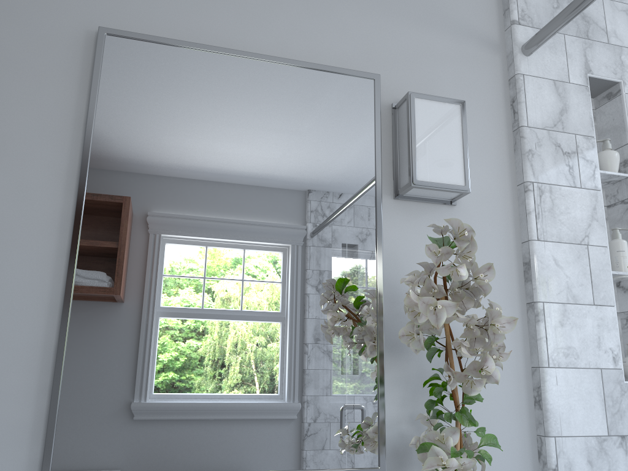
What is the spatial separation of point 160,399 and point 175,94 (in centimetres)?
68

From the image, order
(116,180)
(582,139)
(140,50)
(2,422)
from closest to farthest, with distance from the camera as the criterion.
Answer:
(2,422) < (116,180) < (140,50) < (582,139)

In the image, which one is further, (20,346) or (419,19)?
(419,19)

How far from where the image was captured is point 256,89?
1320mm

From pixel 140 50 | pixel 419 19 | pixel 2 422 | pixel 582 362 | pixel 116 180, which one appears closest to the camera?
pixel 2 422

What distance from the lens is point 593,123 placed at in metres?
4.83

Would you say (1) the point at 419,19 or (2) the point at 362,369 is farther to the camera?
(1) the point at 419,19

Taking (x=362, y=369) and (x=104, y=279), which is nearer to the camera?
(x=104, y=279)

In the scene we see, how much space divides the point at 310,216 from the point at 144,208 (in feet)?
1.22

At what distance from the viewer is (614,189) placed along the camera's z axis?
4.61 metres

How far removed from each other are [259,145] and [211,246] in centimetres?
27

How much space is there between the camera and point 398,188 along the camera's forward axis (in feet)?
4.52

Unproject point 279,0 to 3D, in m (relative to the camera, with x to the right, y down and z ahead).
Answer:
(-0.09, -0.62, 1.43)

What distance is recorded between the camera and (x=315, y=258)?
126 cm

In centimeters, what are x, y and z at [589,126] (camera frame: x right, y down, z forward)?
(246, -98, 485)

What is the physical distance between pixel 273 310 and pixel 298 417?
234mm

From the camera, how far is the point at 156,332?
1.13m

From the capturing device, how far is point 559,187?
15.8 feet

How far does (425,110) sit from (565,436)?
3342mm

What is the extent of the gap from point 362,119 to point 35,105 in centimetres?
76

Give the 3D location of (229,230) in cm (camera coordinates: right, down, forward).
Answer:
(-19, -1, 122)

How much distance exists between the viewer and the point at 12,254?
1.11 meters

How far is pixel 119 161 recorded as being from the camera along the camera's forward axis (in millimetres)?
1189
